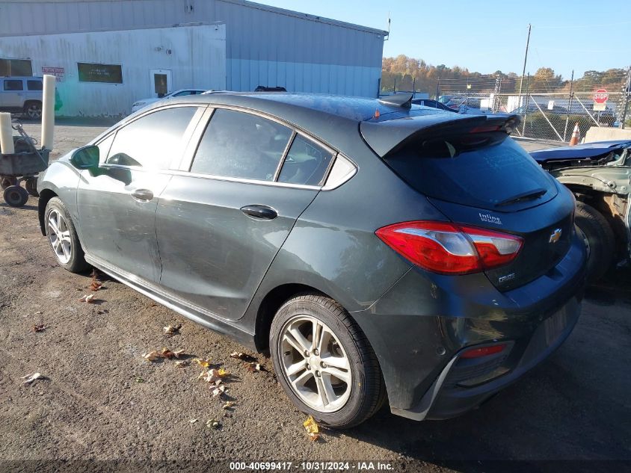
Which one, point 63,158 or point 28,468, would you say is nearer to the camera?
point 28,468

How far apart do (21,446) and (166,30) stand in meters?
28.2

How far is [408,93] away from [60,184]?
321 cm

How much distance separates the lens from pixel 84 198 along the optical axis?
13.6ft

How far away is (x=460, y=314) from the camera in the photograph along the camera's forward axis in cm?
221

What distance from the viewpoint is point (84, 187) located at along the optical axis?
13.7 feet

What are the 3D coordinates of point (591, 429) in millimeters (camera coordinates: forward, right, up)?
(2786, 1549, -1082)

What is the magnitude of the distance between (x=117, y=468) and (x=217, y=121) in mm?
2098

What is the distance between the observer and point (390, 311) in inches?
90.6

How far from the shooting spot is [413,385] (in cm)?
233

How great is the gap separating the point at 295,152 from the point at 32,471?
208 centimetres

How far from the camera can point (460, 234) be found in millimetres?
2252

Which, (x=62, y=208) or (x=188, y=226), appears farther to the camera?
(x=62, y=208)

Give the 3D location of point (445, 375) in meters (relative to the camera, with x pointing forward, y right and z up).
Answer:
(2.24, 0.59, -0.63)

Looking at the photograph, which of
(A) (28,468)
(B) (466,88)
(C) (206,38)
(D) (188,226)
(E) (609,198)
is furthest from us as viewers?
(B) (466,88)

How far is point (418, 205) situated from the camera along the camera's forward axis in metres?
2.32

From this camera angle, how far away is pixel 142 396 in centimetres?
300

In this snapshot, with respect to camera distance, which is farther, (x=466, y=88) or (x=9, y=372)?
(x=466, y=88)

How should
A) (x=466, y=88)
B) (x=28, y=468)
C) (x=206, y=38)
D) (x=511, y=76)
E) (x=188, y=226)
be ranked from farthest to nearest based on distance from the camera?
1. (x=511, y=76)
2. (x=466, y=88)
3. (x=206, y=38)
4. (x=188, y=226)
5. (x=28, y=468)

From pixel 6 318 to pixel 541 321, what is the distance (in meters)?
3.85

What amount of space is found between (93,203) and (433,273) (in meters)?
2.98

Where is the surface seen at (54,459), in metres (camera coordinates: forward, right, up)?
(2.49, -1.30, -1.12)

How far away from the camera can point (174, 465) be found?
2.46 meters
